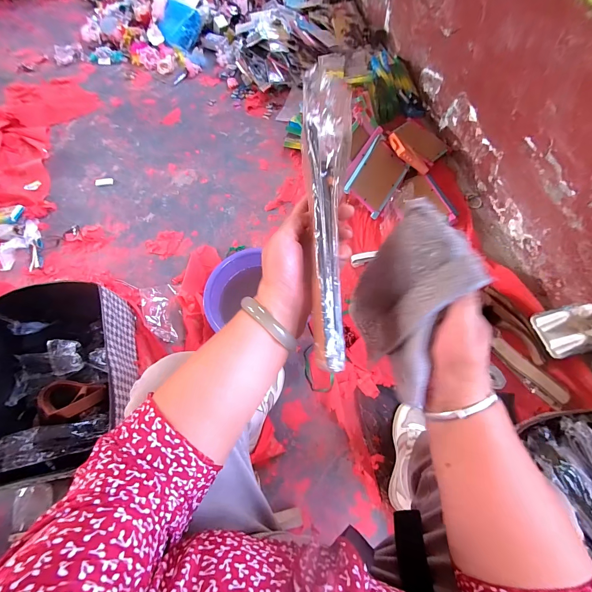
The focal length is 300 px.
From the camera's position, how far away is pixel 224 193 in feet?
3.588

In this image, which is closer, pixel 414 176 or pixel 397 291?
pixel 397 291

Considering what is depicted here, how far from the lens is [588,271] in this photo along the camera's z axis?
798 millimetres

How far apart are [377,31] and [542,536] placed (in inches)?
75.25

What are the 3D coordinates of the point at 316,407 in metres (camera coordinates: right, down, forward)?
(0.053, 0.298, 0.793)

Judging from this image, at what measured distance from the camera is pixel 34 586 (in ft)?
0.507

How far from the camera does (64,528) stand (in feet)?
0.626

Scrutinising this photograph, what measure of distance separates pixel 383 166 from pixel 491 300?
0.544 meters

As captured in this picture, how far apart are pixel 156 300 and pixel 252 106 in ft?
3.222

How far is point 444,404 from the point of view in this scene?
27.5 cm

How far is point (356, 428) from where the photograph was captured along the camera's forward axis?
0.764 meters

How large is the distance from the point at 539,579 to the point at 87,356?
881 mm

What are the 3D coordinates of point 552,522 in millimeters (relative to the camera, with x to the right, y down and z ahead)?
(201, 178, 238)

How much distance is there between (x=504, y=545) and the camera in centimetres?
24.2

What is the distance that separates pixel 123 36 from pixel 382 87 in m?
1.231

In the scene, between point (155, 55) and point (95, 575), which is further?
point (155, 55)

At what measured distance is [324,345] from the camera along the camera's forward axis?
266 millimetres

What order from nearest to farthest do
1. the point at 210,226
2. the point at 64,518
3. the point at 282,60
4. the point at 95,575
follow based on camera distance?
the point at 95,575 < the point at 64,518 < the point at 210,226 < the point at 282,60

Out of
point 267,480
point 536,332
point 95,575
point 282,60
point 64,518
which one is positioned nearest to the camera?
point 95,575

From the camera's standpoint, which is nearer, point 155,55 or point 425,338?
point 425,338

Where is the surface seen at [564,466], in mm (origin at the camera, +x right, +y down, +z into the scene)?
(488, 310, 553)

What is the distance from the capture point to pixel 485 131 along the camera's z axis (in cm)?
100.8

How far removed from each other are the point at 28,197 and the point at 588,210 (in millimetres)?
1705
